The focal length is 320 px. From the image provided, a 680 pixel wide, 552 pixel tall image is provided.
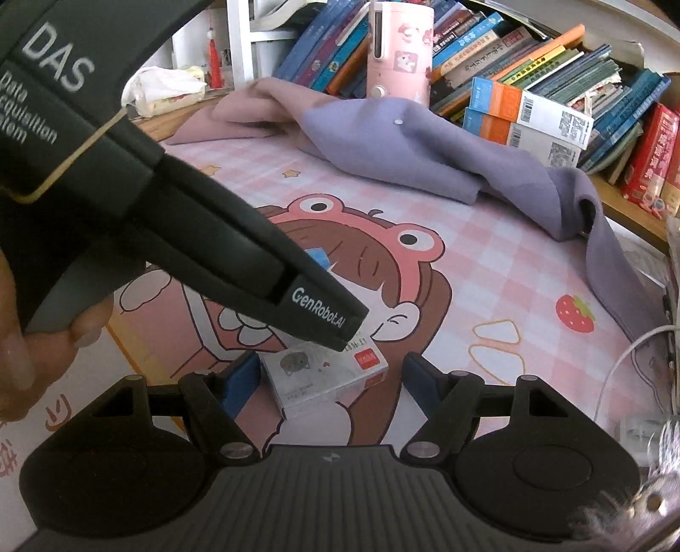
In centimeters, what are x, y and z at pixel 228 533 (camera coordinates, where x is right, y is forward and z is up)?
(-1.5, 3.5, -3.7)

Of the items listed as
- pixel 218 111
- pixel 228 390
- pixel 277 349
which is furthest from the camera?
pixel 218 111

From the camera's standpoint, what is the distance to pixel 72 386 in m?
0.142

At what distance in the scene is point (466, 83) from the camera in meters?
0.329

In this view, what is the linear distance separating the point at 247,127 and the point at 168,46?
3.203ft

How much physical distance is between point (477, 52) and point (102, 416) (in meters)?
0.471

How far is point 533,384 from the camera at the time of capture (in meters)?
0.077

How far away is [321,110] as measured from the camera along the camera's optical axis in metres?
0.301

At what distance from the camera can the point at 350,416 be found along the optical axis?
142 millimetres

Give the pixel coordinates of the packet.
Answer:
(318, 257)

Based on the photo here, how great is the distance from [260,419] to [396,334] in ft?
0.285

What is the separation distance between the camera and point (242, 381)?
11.4 centimetres

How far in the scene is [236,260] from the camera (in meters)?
0.073

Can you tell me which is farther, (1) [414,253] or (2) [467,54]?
(2) [467,54]

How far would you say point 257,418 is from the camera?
0.459ft

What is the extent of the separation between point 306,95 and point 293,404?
13.64 inches

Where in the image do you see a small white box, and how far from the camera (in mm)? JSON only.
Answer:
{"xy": [323, 377], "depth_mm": 141}

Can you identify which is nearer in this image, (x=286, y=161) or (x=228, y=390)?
(x=228, y=390)

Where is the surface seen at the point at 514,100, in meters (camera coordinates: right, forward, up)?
(0.198, 0.256, 0.196)
